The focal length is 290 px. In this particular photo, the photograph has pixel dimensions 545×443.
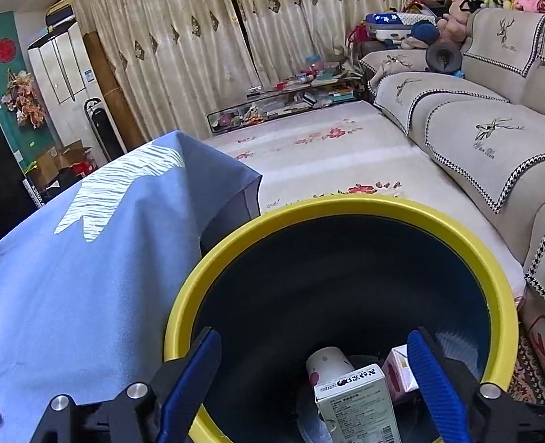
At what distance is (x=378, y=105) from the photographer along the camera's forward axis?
168.2 cm

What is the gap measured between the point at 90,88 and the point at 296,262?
267.9cm

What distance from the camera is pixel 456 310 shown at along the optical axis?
187 millimetres

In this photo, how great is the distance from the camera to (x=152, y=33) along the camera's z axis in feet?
6.921

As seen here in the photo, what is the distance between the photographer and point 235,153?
1.846 meters

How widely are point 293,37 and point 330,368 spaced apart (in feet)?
8.817

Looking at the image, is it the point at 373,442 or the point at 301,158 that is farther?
the point at 301,158

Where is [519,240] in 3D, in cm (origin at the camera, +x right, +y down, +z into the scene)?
(64.5, 2.9, 57.2)

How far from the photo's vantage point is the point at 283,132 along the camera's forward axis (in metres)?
1.903

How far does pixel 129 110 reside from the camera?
248.2 cm

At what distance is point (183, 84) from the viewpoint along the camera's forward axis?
2.418 m

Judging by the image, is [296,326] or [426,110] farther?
[426,110]

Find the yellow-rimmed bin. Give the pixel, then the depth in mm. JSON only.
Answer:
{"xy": [502, 288], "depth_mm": 135}

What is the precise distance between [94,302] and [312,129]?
71.54 inches

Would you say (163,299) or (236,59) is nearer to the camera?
(163,299)

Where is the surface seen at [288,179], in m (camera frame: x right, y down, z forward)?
(0.068, -0.194, 1.341)

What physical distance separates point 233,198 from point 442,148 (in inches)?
34.78

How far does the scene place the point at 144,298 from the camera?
178 millimetres
